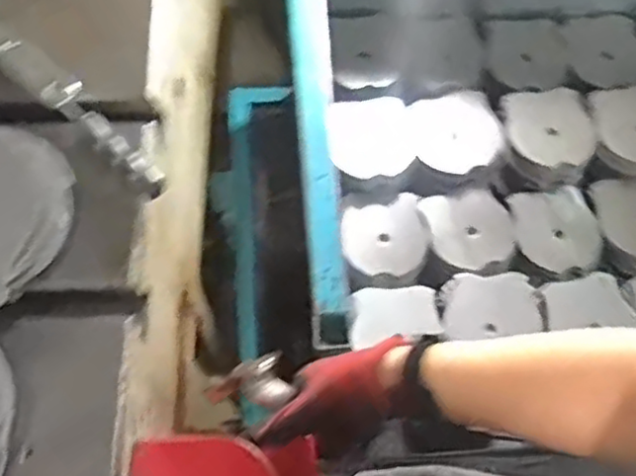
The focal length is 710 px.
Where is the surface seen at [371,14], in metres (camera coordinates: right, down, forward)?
(0.089, -0.363, 1.189)

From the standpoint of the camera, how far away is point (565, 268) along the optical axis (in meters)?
1.10

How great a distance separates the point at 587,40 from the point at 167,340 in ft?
2.98

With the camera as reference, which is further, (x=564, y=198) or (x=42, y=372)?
(x=564, y=198)

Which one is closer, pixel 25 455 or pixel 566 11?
pixel 25 455

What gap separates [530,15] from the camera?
1278 millimetres

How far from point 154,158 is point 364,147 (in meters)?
0.52

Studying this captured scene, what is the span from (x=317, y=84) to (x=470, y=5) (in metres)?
0.46

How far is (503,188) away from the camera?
121.1 cm

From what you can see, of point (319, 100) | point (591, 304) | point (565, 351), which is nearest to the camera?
point (565, 351)

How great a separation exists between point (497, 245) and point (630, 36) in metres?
0.47

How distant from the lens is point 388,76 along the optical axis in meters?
1.23

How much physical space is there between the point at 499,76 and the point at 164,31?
2.154ft

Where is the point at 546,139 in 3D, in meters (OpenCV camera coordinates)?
(0.366, -0.155, 1.139)

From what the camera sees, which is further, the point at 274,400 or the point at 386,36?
the point at 386,36

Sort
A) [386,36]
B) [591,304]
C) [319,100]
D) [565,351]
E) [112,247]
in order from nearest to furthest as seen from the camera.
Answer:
[565,351] < [112,247] < [319,100] < [591,304] < [386,36]

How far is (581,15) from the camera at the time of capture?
128.1 cm

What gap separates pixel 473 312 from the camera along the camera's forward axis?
104.3cm

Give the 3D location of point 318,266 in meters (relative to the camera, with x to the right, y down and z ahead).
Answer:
(0.001, 0.034, 0.825)

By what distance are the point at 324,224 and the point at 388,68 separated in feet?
1.62

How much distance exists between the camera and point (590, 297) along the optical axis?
1079mm

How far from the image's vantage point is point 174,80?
2.711 feet

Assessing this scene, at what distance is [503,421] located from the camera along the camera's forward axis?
45.5 cm
